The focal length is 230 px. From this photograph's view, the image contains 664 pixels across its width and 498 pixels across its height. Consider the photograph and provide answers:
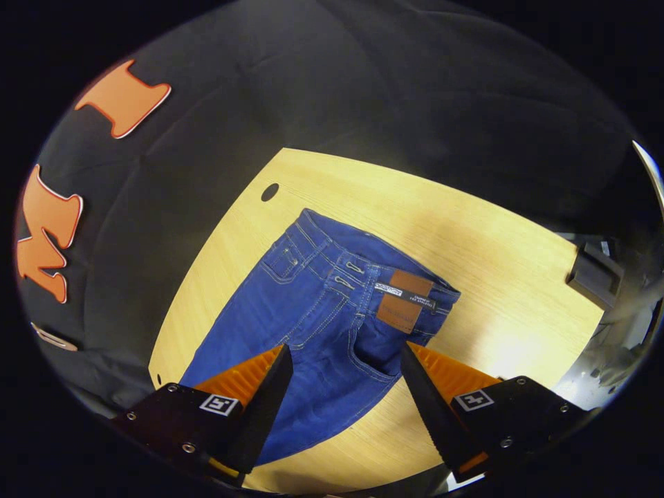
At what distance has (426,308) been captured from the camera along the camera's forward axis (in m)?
0.18

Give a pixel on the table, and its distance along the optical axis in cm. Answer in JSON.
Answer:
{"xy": [505, 276], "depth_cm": 18.5}

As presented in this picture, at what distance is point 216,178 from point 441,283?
23.55 inches

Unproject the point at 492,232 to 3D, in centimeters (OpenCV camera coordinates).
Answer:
(18.9, -2.3, 21.4)

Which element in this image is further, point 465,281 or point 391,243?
point 391,243

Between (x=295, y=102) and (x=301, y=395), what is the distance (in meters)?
0.74

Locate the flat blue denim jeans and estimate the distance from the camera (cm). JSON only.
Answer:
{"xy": [317, 311], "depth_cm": 27.0}

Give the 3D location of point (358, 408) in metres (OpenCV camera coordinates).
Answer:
(0.026, 0.190, 0.175)

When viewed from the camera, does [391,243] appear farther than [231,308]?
No

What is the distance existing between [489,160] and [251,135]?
2.620ft

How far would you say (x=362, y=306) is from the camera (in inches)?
8.83

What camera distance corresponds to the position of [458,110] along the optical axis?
0.49m

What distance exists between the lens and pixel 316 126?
1.923 feet

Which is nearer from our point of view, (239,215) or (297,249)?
(297,249)

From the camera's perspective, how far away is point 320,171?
45.3 centimetres

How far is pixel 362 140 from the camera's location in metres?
0.64

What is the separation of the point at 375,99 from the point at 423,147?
265 mm

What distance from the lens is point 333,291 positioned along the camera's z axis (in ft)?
0.86

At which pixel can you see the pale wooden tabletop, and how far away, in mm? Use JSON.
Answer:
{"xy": [483, 243], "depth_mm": 215}

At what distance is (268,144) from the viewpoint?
0.58 metres
